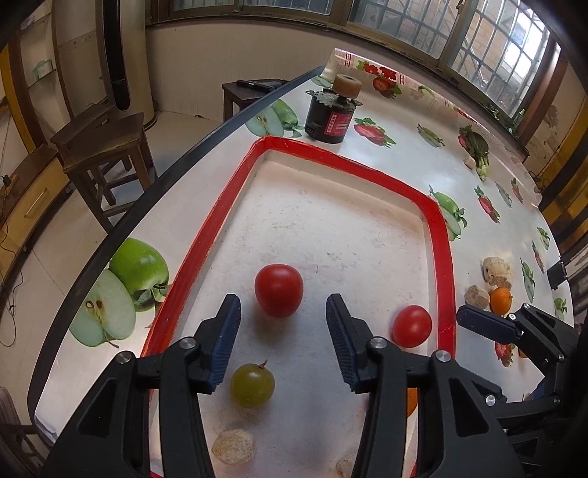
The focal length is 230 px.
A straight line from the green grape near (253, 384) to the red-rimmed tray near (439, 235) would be 21.5 cm long.
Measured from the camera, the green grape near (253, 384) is 10.5 cm away.
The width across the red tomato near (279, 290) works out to 3.0 cm.
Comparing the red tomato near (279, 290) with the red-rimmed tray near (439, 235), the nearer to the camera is the red tomato.
